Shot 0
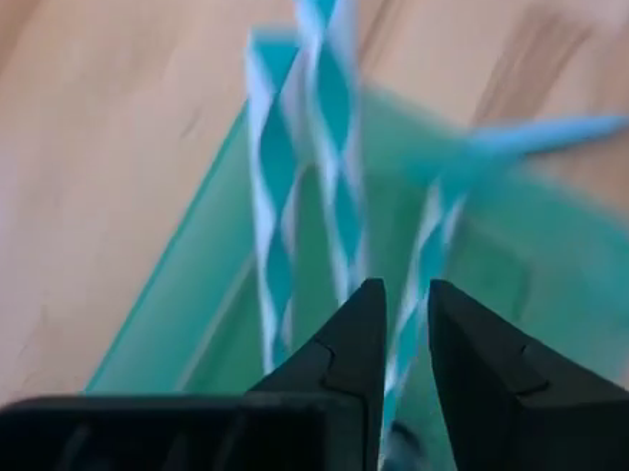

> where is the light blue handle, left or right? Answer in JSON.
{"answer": "right"}
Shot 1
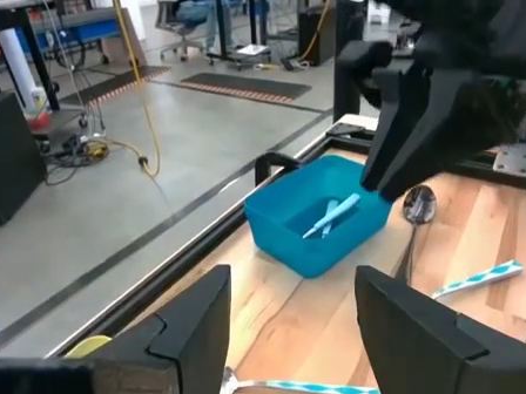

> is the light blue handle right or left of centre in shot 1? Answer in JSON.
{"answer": "right"}
